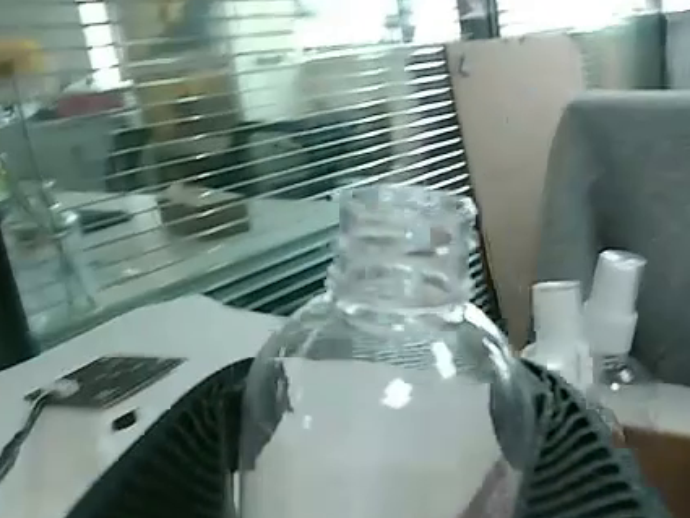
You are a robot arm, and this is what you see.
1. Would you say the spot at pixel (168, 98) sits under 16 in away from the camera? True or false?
False.
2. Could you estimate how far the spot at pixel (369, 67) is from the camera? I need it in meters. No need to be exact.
Around 1.19 m.
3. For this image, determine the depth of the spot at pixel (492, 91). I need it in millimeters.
Around 1137 mm.
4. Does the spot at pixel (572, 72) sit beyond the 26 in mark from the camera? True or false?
True.
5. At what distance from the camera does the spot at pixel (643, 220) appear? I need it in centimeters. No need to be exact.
Around 51 cm.
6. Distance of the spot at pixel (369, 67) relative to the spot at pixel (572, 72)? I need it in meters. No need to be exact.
Around 0.37 m.
